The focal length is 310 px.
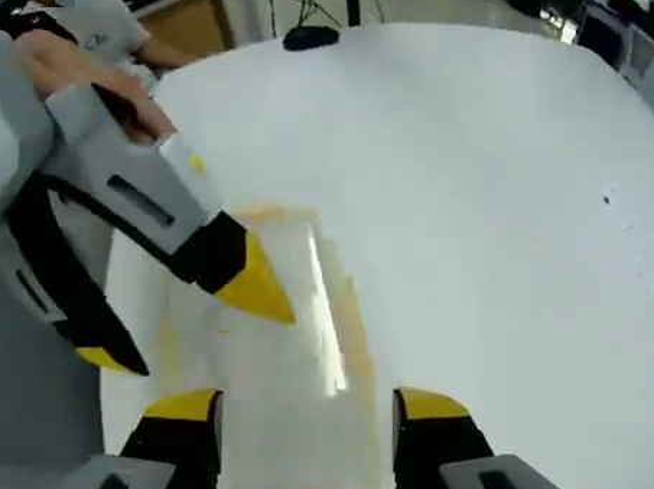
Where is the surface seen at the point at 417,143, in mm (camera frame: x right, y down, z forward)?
(102, -112, 317)

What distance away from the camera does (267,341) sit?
22.5cm

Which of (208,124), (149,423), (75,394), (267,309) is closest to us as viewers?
(149,423)

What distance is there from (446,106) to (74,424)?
555mm

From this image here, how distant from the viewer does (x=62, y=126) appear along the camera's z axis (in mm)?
57

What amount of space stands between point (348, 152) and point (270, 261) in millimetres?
146

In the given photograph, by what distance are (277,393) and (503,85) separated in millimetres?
512

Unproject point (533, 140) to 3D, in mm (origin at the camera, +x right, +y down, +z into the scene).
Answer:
(271, -134, 315)

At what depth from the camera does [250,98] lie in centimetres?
39.0

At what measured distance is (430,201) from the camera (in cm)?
27.8

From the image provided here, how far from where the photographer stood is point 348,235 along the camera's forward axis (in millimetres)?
266

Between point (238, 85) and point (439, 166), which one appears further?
point (238, 85)

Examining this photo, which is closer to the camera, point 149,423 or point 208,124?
point 149,423

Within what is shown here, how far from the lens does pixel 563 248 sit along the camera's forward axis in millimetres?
240

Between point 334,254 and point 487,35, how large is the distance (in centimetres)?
63.9

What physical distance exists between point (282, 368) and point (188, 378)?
0.262 ft

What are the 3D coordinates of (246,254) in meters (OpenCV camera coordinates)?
(-0.030, 0.004, 0.111)

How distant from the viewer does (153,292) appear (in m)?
0.25

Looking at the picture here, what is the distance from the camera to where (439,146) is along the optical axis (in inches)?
12.35

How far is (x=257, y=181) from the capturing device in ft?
1.01

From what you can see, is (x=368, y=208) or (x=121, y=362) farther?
(x=368, y=208)

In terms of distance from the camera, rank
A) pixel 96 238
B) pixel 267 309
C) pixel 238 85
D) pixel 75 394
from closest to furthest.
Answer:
pixel 267 309, pixel 75 394, pixel 96 238, pixel 238 85

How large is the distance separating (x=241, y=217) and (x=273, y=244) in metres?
0.05
